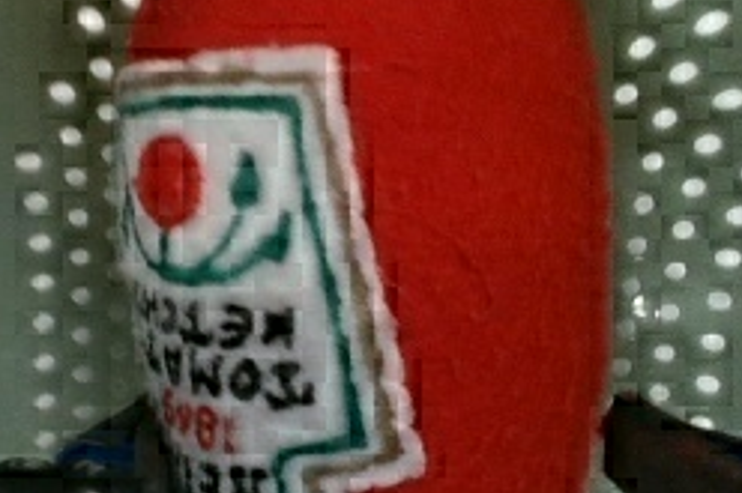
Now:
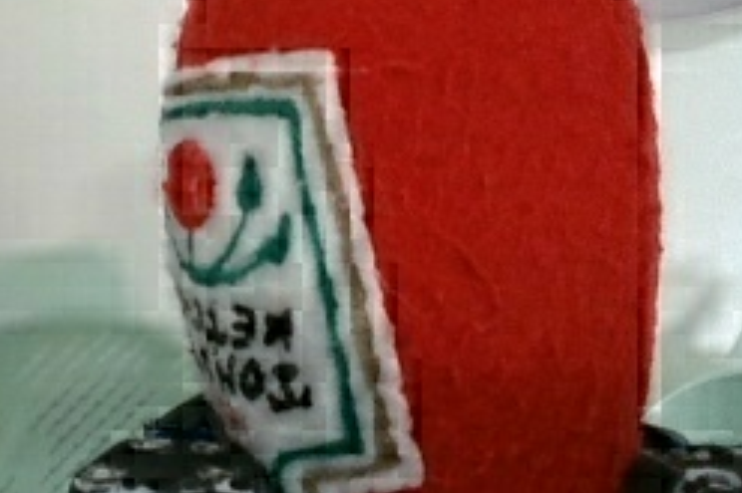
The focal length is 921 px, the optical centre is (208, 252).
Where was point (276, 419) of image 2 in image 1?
moved
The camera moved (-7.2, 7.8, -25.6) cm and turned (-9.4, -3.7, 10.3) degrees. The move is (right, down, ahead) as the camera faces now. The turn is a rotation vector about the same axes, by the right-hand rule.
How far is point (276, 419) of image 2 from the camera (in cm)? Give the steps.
Same point in image 1: it moved, so can't triangulate
Estimated depth ≈ 13.3 cm
